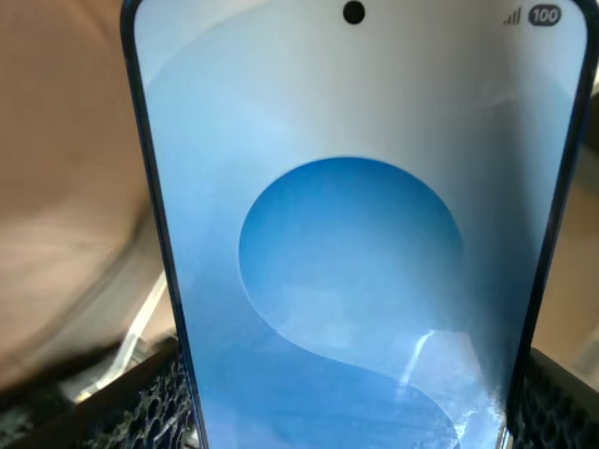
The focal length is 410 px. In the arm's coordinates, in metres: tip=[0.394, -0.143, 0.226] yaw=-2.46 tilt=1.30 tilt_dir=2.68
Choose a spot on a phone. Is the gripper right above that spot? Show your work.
Phone: at (362, 125)
Where the gripper would land: (352, 368)
Offset right in the picture ≈ 0.044 m
Offset up in the picture ≈ 0.022 m
Picture right, in the arm's axes = (cos(yaw), sin(yaw)) = (cos(-2.46), sin(-2.46)) = (-0.777, -0.630)
Picture up, in the arm's axes = (-sin(yaw), cos(yaw)) = (0.630, -0.777)
Move = offset right × picture right + offset up × picture up = 0.044 × (-0.777, -0.630) + 0.022 × (0.630, -0.777) = (-0.020, -0.045) m
New position = tip + move = (0.394, -0.143) + (-0.020, -0.045) = (0.374, -0.188) m
Distance to move = √((-0.020)² + (-0.045)²) = 0.049 m
Lined up (within 0.02 m)? 0.049 ≥ 0.02, so no
